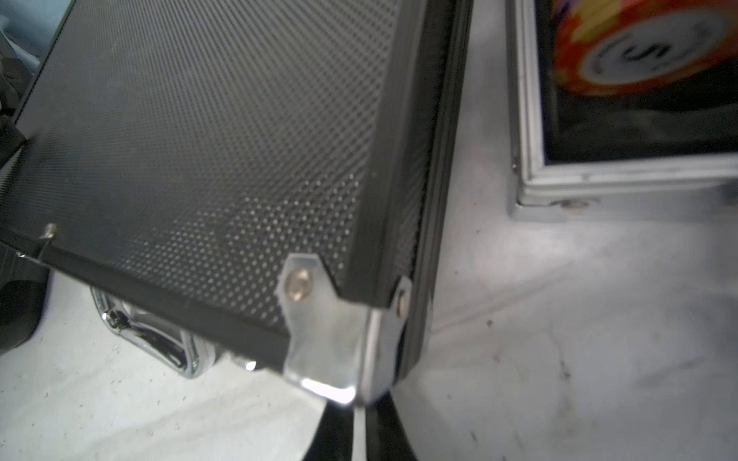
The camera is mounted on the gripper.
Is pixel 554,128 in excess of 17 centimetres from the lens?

no

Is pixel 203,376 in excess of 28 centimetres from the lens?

no

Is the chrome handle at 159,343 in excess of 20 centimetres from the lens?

no

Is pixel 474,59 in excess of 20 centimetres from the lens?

no

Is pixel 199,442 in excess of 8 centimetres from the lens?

yes

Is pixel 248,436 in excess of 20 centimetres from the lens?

no

